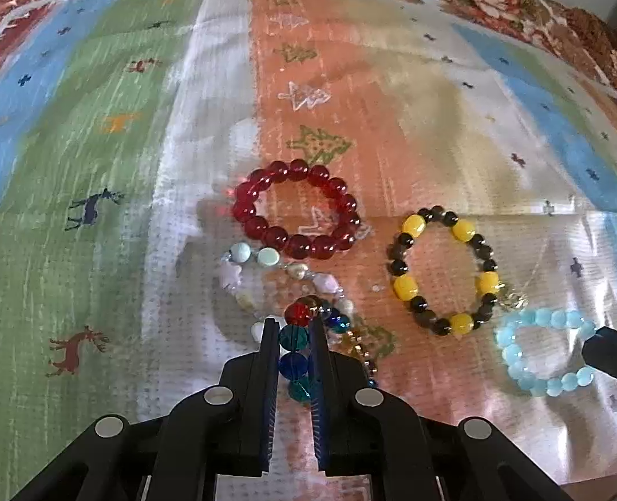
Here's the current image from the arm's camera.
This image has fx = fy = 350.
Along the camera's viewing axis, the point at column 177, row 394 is 137 mm out.
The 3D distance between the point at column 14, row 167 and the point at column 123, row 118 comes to 91 mm.
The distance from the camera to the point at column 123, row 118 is 218 mm.
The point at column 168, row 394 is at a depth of 137 mm.
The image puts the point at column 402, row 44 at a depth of 355 mm.
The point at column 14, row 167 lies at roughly 179 mm from the camera.
